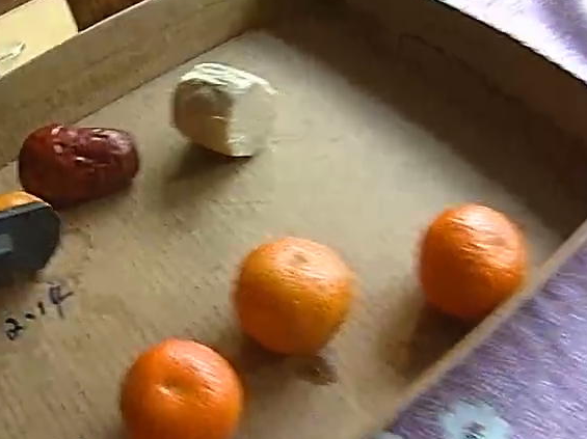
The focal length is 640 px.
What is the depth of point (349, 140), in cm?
25.0
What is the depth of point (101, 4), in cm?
69.6
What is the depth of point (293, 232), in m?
0.226
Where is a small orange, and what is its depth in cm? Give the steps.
Location: (183, 392)
Endpoints: (119, 401), (242, 401)
Apparent span = 242 - 119 = 123 px
Real span: about 3.4 cm
Depth = focal length * real span / apparent span = 640 * 3.4 / 123 = 17.7 cm
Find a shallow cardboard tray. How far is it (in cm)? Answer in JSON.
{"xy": [414, 111], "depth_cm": 25.7}
